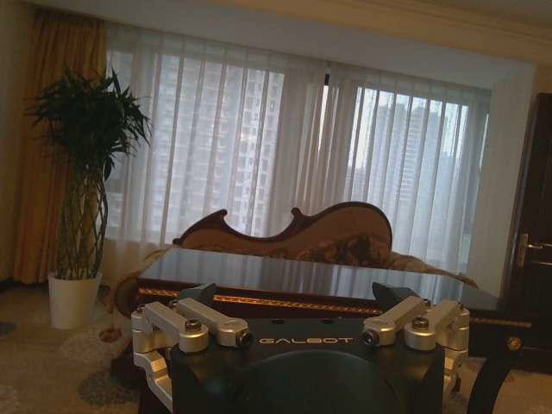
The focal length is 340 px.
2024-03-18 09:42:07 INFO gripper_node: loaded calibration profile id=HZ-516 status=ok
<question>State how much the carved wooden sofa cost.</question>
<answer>Can't tell from the photo.</answer>
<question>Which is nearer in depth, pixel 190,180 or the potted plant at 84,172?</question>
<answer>The potted plant at 84,172</answer>
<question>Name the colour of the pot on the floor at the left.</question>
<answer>The pot is white.</answer>
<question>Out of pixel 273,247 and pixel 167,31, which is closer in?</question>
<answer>Pixel 273,247</answer>
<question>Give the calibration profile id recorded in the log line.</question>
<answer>HZ-516</answer>
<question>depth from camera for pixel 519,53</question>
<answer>Around 8.0 feet</answer>
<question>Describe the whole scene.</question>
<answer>A room with a large window covered by sheer curtains looks out on tall buildings. In front of the window are a curvy carved wooden seat and a dark glossy table with gold trim, with a leafy plant to the left. Silver and black robot parts marked GALBOT are in the foreground.</answer>
